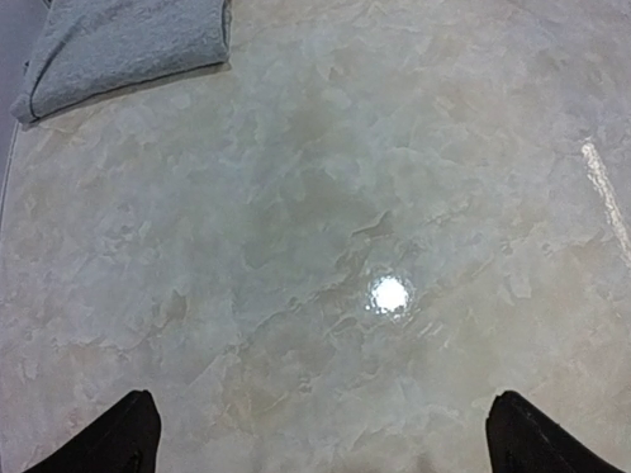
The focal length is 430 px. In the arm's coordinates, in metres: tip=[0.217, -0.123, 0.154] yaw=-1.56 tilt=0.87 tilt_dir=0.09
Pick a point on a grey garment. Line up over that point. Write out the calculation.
Grey garment: at (140, 5)
Spot straight below the gripper: (348, 400)
Error right in the image ≈ -0.188 m
Error up in the image ≈ 0.329 m
Image right, in the arm's axes = (cos(yaw), sin(yaw)) = (cos(-1.56), sin(-1.56)) = (0.011, -1.000)
Image up, in the arm's axes = (-sin(yaw), cos(yaw)) = (1.000, 0.011)
Move = error right * image right + error up * image up = -0.188 * (0.011, -1.000) + 0.329 * (1.000, 0.011) = (0.327, 0.192) m
Goal = tip + move = (0.217, -0.123) + (0.327, 0.192) = (0.544, 0.069) m
Distance to move = sqrt(0.327^2 + 0.192^2) = 0.379 m
Lined up before the move (within 0.02 m)? 0.379 >= 0.02, so no
